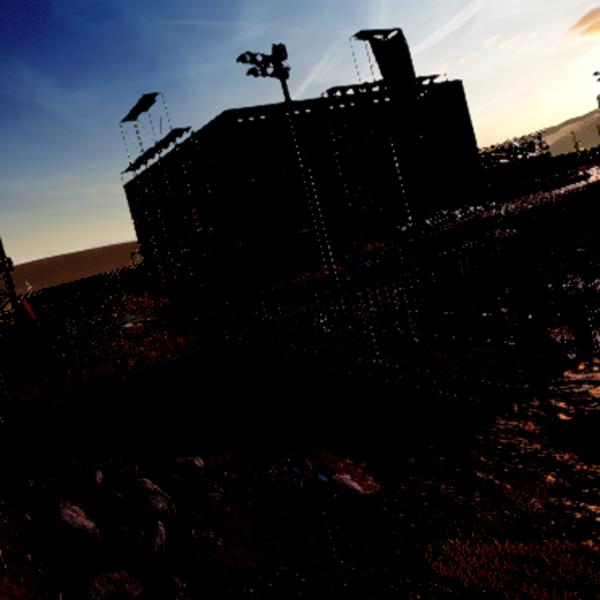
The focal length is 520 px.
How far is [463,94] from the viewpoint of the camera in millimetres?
45652

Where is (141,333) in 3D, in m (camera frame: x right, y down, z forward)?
(-8.11, 1.55, 26.05)

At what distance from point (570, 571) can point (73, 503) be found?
1333cm

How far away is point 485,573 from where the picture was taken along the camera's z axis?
228 inches

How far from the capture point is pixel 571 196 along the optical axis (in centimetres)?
4524

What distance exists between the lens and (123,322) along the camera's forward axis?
31971 mm

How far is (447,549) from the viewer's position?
6271 millimetres

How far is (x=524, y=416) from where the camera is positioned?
891 centimetres

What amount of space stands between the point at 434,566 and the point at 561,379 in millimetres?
5144

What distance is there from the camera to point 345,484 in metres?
17.2

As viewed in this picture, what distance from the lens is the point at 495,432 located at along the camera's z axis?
8.56 meters

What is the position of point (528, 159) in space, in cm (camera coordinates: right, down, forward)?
(2183, -1397, 5054)

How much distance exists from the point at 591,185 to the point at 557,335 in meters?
19.5

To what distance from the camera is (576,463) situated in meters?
7.31

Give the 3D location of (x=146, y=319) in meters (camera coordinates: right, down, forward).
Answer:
(-9.21, 0.96, 30.42)
